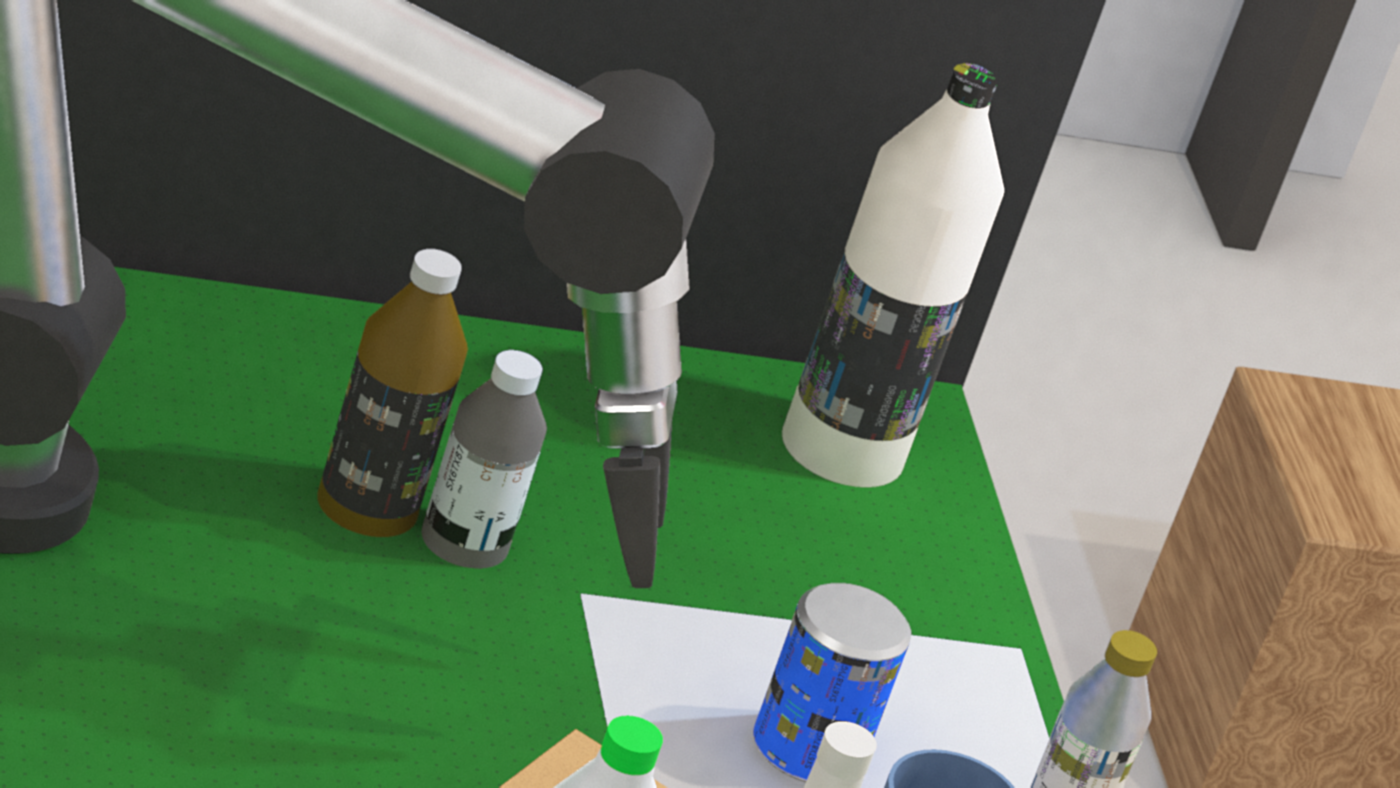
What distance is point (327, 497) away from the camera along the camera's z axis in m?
3.171

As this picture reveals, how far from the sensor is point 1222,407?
4722 millimetres

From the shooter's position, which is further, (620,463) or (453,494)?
(453,494)

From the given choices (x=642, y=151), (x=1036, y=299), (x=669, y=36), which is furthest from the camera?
(x=1036, y=299)

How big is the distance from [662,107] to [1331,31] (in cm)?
265.4

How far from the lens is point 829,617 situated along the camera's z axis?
9.977ft

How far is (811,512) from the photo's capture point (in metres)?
3.328

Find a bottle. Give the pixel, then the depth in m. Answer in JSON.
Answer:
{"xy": [899, 290], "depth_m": 3.278}

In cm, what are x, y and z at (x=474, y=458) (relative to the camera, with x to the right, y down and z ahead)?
(-14.4, 4.1, 312.5)

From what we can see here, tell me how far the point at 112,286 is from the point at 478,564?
31.1 centimetres

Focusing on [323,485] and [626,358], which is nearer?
[626,358]

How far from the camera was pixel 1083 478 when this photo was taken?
5140 mm

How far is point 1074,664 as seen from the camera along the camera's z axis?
4861 millimetres

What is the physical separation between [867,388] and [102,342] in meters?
0.570

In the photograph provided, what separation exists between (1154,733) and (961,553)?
1.485m

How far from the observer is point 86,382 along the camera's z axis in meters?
2.995

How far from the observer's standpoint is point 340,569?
3131 millimetres

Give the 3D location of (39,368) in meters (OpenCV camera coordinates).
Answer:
(-0.402, -0.016, 2.974)
